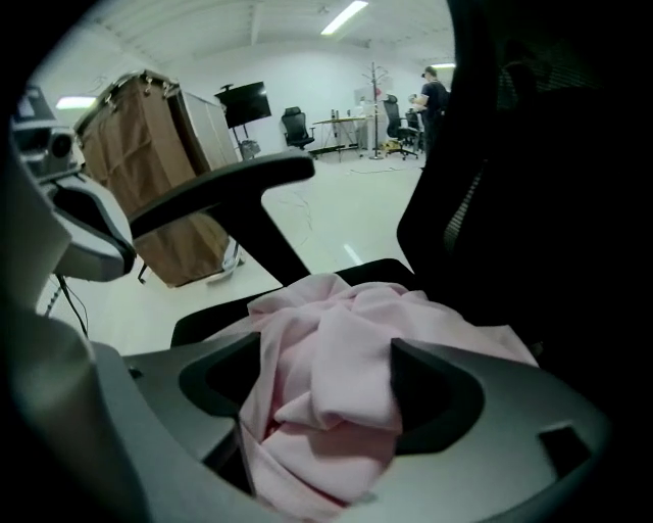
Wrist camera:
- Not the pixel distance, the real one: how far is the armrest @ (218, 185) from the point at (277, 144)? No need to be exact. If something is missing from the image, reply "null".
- Around 3.8 meters.
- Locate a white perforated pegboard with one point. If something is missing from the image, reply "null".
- null
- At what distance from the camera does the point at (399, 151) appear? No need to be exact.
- Around 2.6 meters.
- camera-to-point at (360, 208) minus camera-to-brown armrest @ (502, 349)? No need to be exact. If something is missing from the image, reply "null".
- null
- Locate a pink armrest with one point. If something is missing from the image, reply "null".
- null
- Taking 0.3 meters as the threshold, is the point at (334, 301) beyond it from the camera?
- Nope.
